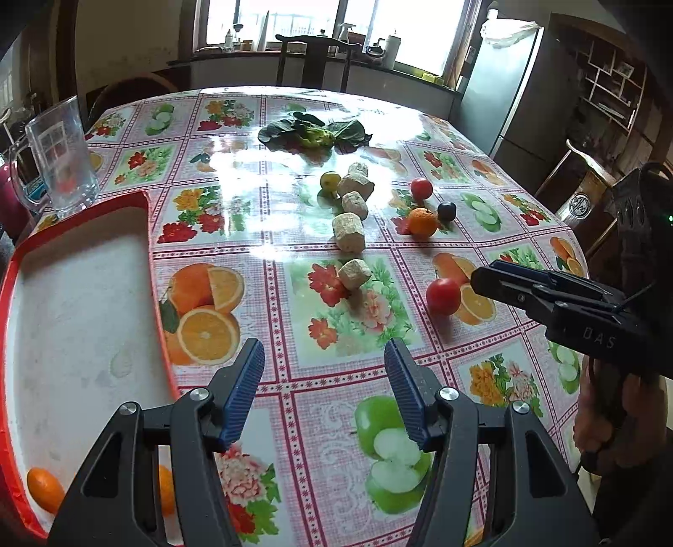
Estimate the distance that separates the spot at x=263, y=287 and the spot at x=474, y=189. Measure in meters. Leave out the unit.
0.381
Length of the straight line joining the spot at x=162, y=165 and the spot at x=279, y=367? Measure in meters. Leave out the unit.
0.319
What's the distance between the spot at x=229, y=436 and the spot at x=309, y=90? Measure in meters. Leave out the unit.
0.583
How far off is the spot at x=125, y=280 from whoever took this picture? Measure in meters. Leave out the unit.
0.177
